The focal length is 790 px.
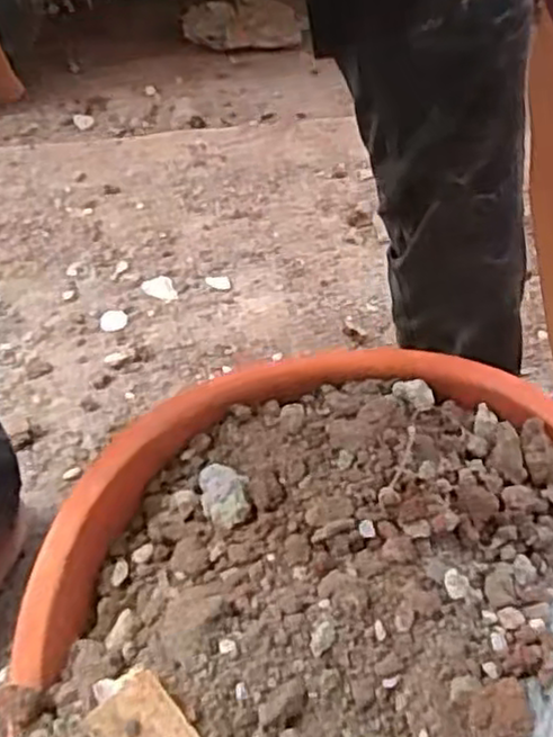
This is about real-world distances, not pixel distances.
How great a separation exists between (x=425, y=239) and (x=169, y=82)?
1.22 meters

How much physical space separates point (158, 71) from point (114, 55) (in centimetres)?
9.7

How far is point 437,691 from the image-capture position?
0.45 metres

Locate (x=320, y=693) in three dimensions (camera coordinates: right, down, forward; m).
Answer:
(0.027, 0.185, 0.451)

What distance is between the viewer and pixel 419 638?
469 mm

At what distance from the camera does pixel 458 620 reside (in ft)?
1.58

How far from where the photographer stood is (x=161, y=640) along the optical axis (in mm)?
498

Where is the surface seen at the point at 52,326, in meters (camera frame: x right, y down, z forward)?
(-0.267, -0.051, 1.028)

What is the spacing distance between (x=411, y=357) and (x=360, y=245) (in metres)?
0.51

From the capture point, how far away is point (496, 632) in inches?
18.76

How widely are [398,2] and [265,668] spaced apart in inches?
14.92

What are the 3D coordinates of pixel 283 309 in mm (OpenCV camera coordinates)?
(14, -72, 981)

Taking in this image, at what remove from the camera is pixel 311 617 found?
477mm

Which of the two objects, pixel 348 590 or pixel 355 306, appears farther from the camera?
pixel 355 306

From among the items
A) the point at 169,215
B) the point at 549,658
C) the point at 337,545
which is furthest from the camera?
the point at 169,215

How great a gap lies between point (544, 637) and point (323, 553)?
0.15 m

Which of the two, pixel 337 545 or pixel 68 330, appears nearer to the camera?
pixel 337 545

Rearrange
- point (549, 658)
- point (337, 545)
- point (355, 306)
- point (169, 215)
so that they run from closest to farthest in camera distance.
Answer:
1. point (549, 658)
2. point (337, 545)
3. point (355, 306)
4. point (169, 215)

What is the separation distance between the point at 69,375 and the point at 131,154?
0.47 m

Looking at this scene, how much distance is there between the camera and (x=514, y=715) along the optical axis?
426 mm

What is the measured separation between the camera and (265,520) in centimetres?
54.0

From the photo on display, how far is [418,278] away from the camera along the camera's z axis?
1.963 ft
